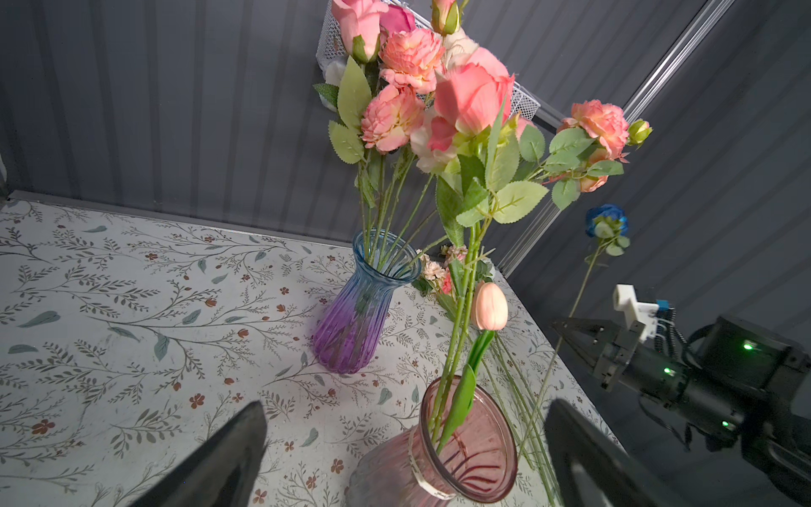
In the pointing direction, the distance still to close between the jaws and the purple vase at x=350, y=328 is 0.268 m.
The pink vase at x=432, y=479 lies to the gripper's right.
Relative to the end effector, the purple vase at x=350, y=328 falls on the left.
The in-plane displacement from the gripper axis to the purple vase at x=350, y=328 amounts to 0.077 m left and 0.191 m down.
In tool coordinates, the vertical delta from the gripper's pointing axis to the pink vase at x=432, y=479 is 0.168 m down.
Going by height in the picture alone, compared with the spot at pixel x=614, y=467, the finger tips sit higher.
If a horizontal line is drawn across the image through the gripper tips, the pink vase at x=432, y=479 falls below it.
